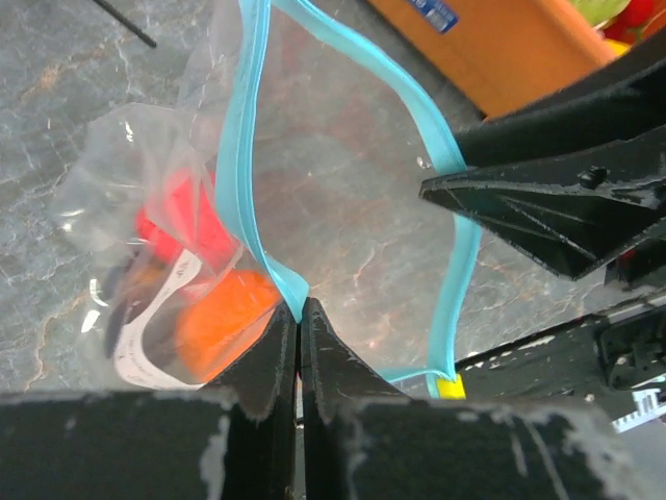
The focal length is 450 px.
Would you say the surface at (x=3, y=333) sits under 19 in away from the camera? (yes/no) yes
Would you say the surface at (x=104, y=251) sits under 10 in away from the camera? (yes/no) no
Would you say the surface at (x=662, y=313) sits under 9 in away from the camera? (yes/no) no
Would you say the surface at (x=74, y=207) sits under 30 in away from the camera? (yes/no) yes
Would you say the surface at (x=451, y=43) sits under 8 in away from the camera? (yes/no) no
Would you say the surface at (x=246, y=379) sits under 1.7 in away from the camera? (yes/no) no
